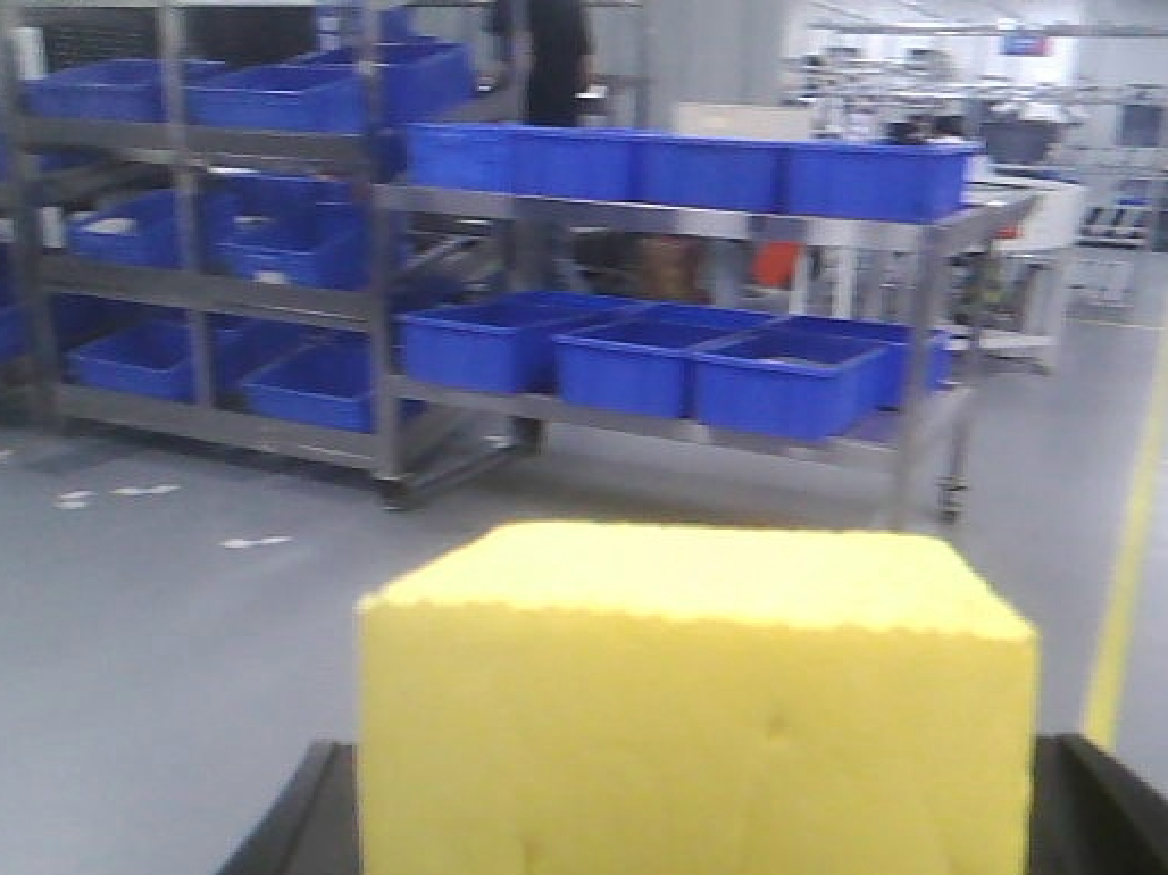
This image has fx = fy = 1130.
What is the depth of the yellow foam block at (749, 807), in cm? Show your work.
Real span ≈ 5.0 cm
Edge pixels: (362, 807), (1025, 807)
Apparent span = 1025 - 362 = 663 px
Distance = focal length * real span / apparent span = 1130 * 5.0 / 663 = 8.5 cm
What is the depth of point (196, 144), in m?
2.946
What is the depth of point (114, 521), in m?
2.877
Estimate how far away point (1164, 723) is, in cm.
208.5
